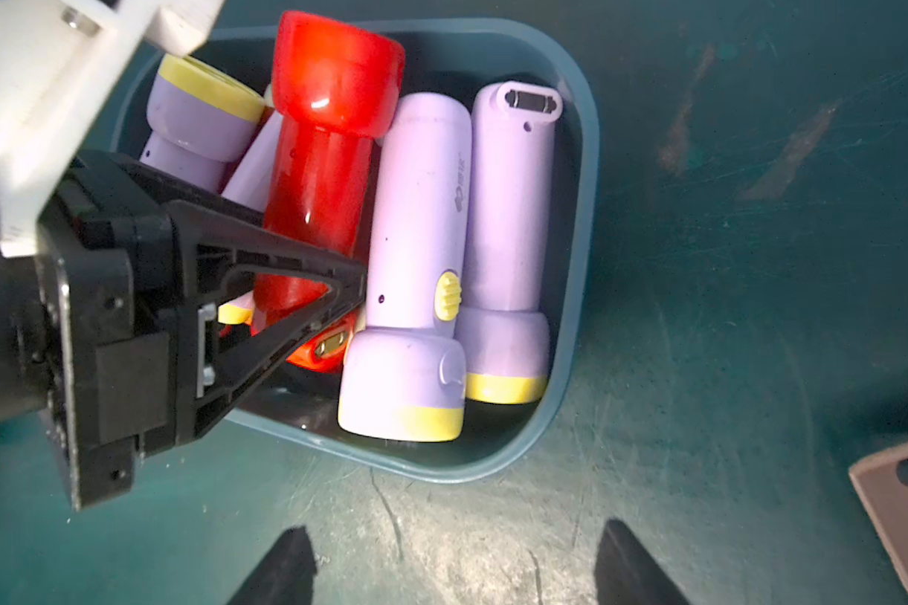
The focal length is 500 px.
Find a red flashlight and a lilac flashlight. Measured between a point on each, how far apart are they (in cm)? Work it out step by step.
Red flashlight: pixel (337, 68), depth ≈ 17.5 cm
Lilac flashlight: pixel (402, 380), depth ≈ 17.1 cm
Difference across the image ≈ 10.4 cm
Depth difference = 17.5 - 17.1 = 0.4 cm
Total distance = √(difference across the image² + depth difference²) = √(10.4² + 0.4²) = 10.4 cm
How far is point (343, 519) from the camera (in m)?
0.264
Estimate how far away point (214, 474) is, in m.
0.295
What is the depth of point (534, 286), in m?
0.201
